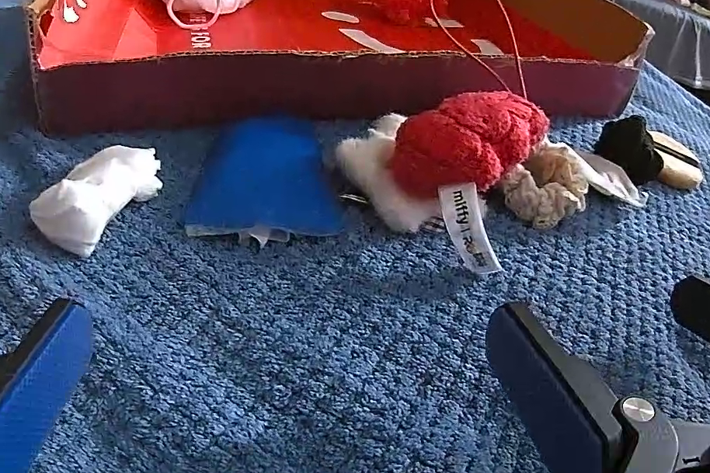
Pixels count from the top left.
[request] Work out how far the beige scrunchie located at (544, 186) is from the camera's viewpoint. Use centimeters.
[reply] 18.4 centimeters.
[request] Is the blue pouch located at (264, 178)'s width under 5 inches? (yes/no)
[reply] Yes.
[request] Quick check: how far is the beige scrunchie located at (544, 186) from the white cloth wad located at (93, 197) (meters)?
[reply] 0.177 meters.
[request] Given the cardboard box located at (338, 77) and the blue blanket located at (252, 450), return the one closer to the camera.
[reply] The blue blanket.
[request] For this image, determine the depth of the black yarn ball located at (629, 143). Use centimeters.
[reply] 20.2 centimeters.
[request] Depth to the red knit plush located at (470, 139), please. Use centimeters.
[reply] 16.1 centimeters.
